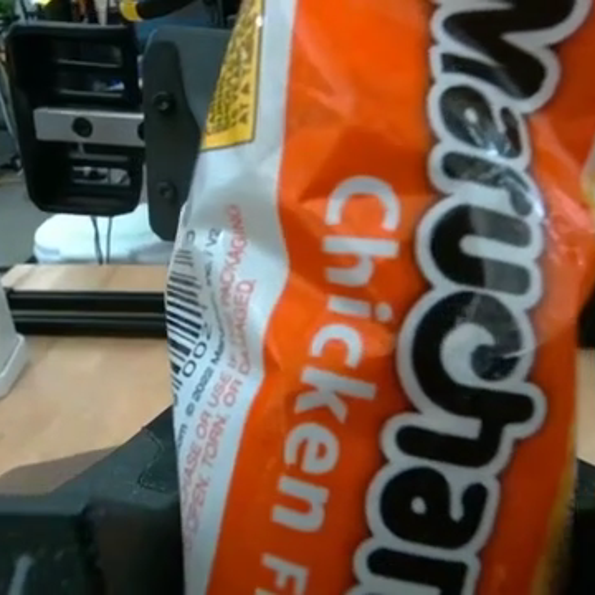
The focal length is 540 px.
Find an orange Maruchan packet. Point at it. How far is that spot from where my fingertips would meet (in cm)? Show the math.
Where the fingertips would meet: at (313, 396), depth ≈ 11.0 cm
Orange Maruchan packet: at (412, 204), depth ≈ 5.7 cm
Ahead = object depth − fingertip depth = 5.7 − 11.0 = -5.3 cm
Right of the fingertips ≈ 0.6 cm
Down from the fingertips ≈ -3.0 cm
Distance = √(ahead² + right² + down²) = √((-5.3)² + 0.6² + (-3.0)²) = 6.1 cm
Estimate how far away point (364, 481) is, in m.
0.054
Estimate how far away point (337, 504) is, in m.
0.055
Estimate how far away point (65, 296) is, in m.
0.664
